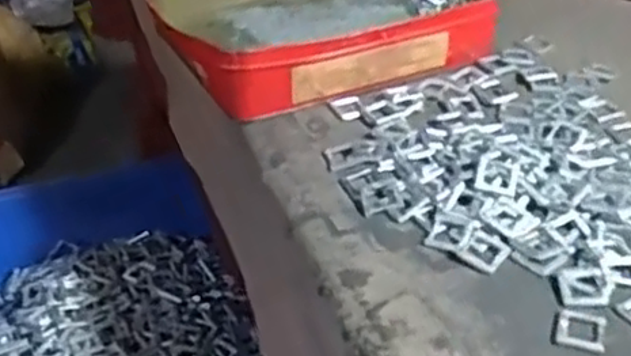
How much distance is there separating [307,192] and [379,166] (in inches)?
2.18

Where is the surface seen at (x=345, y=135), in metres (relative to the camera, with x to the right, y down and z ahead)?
(0.022, -0.031, 0.612)

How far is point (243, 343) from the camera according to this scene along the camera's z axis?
0.74 meters

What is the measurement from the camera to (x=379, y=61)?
25.75 inches

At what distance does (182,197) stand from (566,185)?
1.425ft

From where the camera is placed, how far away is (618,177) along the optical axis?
0.56 meters

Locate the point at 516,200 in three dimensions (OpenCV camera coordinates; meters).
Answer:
(0.127, 0.014, 0.535)

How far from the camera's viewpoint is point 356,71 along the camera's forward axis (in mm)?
649

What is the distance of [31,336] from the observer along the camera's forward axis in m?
0.74

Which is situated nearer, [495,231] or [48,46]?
[495,231]

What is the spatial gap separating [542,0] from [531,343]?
513 mm

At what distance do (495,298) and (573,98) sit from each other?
0.24m

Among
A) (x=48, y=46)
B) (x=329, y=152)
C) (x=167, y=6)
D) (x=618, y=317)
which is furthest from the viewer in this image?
(x=48, y=46)

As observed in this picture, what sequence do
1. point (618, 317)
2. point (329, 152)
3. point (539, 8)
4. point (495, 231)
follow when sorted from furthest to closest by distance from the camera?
point (539, 8) > point (329, 152) > point (495, 231) > point (618, 317)

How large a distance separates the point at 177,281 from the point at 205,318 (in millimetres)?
52

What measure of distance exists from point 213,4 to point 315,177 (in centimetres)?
29.0

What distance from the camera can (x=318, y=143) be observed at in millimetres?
603

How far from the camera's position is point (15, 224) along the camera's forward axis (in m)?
0.84

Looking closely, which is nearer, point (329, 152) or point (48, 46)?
point (329, 152)

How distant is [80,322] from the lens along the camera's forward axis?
744mm

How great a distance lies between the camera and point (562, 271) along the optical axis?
490mm

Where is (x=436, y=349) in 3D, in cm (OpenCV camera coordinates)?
(6.2, 8.7, 43.8)

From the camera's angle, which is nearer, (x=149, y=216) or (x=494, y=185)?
(x=494, y=185)
